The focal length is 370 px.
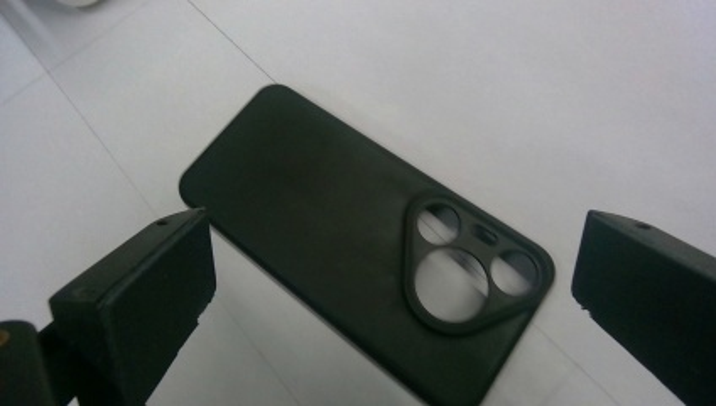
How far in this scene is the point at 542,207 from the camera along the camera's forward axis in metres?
0.168

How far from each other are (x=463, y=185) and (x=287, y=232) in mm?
85

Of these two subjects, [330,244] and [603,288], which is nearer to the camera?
[603,288]

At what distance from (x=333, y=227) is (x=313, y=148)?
0.042 meters

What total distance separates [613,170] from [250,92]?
0.187 meters

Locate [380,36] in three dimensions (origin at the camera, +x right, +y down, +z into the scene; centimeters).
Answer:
(1.3, -9.4, 20.7)

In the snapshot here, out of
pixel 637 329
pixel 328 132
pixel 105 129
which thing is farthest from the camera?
pixel 105 129

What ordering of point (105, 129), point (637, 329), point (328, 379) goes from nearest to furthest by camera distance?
point (637, 329) < point (328, 379) < point (105, 129)

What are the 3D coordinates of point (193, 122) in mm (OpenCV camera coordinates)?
(-89, -43, 199)

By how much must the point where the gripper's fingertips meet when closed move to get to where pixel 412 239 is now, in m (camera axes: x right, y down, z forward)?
(0.015, 0.009, 0.045)

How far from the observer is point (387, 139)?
186mm

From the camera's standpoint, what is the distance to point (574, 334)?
0.150 meters

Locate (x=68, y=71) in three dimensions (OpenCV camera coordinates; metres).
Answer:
(-0.173, -0.078, 0.218)

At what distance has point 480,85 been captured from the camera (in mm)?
191

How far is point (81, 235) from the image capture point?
18.3 centimetres

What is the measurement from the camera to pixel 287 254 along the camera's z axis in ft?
0.527

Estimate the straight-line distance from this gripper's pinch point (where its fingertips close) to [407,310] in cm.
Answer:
5.3

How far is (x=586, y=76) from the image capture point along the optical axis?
18.7 centimetres

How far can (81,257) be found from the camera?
17.9cm

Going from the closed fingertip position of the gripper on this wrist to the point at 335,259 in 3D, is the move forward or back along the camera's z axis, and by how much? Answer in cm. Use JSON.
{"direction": "forward", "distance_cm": 4.5}

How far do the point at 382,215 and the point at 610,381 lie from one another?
11.1 centimetres

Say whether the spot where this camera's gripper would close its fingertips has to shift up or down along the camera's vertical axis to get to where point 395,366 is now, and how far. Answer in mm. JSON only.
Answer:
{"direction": "down", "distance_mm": 57}

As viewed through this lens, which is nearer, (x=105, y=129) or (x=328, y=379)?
(x=328, y=379)

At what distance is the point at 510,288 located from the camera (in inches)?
6.19

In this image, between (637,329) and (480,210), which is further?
(480,210)

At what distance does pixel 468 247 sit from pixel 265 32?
0.167 meters

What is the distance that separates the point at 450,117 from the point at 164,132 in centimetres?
15.2
